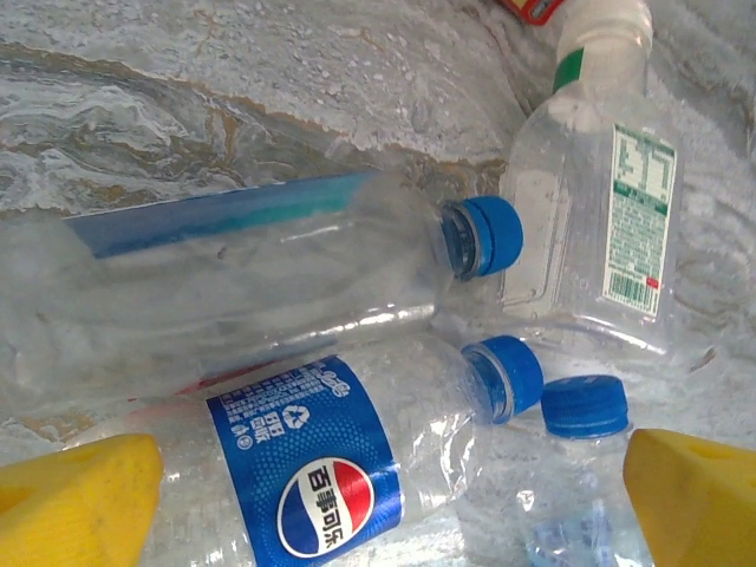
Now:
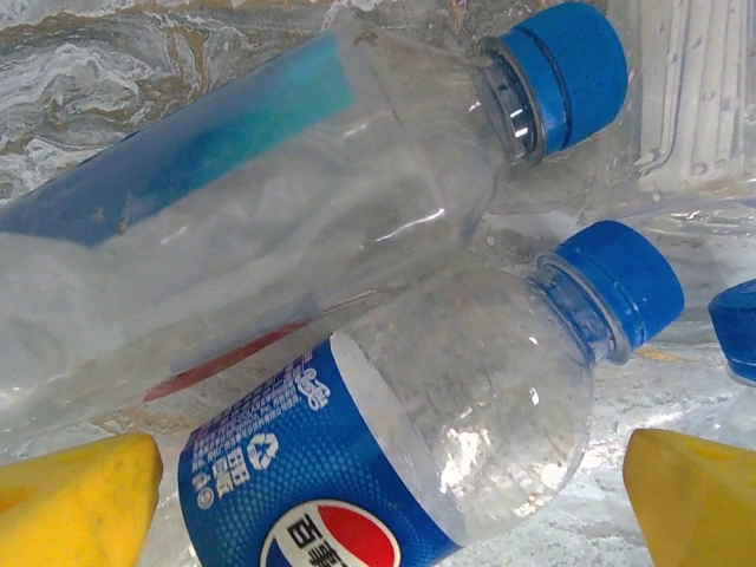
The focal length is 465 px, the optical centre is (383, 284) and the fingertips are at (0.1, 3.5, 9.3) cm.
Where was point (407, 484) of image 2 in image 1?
[394, 459]
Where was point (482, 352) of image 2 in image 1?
[440, 389]
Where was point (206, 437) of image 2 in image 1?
[234, 403]
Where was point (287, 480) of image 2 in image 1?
[315, 439]
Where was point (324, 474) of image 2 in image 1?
[342, 440]
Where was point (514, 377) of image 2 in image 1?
[456, 410]
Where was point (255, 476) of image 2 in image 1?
[289, 433]
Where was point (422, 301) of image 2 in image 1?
[402, 349]
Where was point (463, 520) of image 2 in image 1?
[420, 494]
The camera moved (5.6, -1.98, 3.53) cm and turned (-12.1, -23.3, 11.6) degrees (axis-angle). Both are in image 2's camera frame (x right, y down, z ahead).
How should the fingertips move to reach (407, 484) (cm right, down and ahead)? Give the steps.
Same point in image 1: (394, 459)
Lens distortion: small
Corrected for the turn = (394, 459) rotated by (12.1, 23.3, -11.6) degrees = (618, 340)
Parallax in x = 618 − 407 = 211 px
Pixels from centre = 618 − 383 = 235 px
Depth = (focal length × move right − pixels from centre × move ahead) ÷ parallax = (465 × 5.6 − 235 × 3.53) ÷ 211 = (2604 − 829.55) ÷ 211 = 1774.45 ÷ 211 = 8.4 cm
Right of the camera = (x − centre x) × depth ÷ focal length = (407 − 383) × 8.4 ÷ 465 = 0.4 cm
Down from the camera = (y − centre y) × depth ÷ focal length = (484 − 284) × 8.4 ÷ 465 = 3.6 cm
Offset = (right, down, depth) − fingertips = (0.4, 3.6, 8.4) − (0.1, 3.5, 9.3) = (0.3, 0.1, -0.9) cm
Would the fingertips close on that exact spot? yes
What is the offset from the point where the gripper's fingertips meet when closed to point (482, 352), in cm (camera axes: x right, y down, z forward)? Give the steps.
Same point in image 1: (440, 389)
Lens distortion: small
Corrected for the turn = (440, 389) rotated by (12.1, 23.3, -11.6) degrees = (663, 260)
Parallax in x = 663 − 482 = 181 px
Pixels from centre = 663 − 383 = 280 px
Depth = (focal length × move right − pixels from centre × move ahead) ÷ parallax = (465 × 5.6 − 280 × 3.53) ÷ 181 = (2604 − 988.4) ÷ 181 = 1615.6 ÷ 181 = 8.9 cm
Right of the camera = (x − centre x) × depth ÷ focal length = (482 − 383) × 8.9 ÷ 465 = 1.9 cm
Down from the camera = (y − centre y) × depth ÷ focal length = (352 − 284) × 8.9 ÷ 465 = 1.3 cm
Offset = (right, down, depth) − fingertips = (1.9, 1.3, 8.9) − (0.1, 3.5, 9.3) = (1.8, -2.2, -0.4) cm
Would the fingertips close on that exact spot? no
